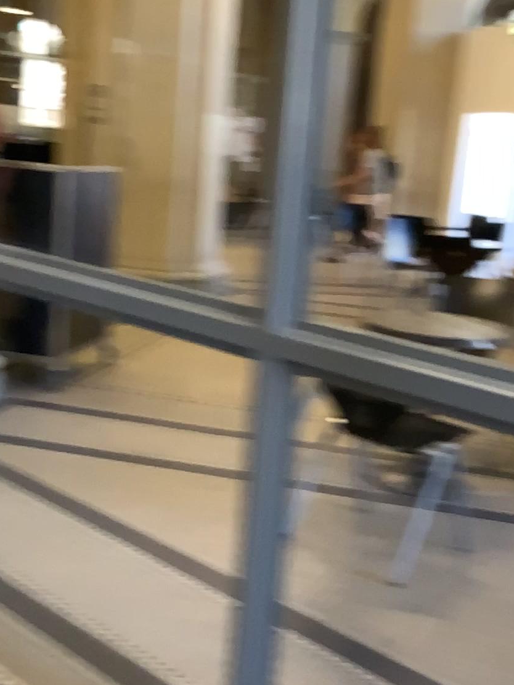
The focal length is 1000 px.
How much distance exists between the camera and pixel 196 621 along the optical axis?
9.77 feet

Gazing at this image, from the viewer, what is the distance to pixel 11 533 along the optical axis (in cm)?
353

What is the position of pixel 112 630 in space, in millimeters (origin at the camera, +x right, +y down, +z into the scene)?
(-419, 838, 2903)

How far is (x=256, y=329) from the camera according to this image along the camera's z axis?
146 cm

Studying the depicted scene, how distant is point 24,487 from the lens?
3.97m

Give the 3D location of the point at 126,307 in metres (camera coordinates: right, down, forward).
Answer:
(-0.22, -0.06, 1.68)

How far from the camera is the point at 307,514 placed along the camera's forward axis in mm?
3895

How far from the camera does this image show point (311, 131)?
4.47 ft

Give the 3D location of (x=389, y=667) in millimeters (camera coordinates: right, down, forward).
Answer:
(375, 916, 2791)

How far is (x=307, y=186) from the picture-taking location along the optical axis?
137cm

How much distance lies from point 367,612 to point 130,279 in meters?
1.82

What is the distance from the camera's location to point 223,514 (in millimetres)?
3796

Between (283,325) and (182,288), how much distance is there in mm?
297

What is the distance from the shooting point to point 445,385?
1227mm
